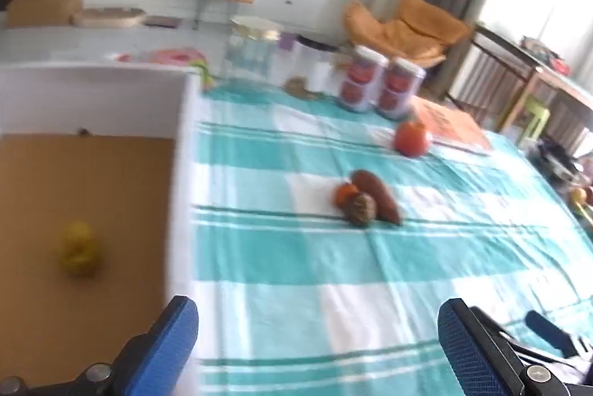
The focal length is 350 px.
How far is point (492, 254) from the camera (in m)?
0.467
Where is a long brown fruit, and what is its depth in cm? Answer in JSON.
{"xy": [376, 196], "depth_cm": 43.5}
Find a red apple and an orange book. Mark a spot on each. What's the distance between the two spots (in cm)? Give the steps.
Red apple: pixel (412, 138), depth: about 57.4 cm
Orange book: pixel (452, 127), depth: about 71.3 cm
Difference in the image plane: about 14.6 cm
Depth difference = 71.3 - 57.4 = 13.9 cm
Straight-line distance = sqrt(difference in the image plane^2 + depth difference^2) = sqrt(14.6^2 + 13.9^2) = 20.2 cm
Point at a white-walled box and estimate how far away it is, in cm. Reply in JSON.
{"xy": [183, 183], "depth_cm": 24.3}
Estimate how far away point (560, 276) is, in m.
0.483
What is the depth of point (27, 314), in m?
0.206
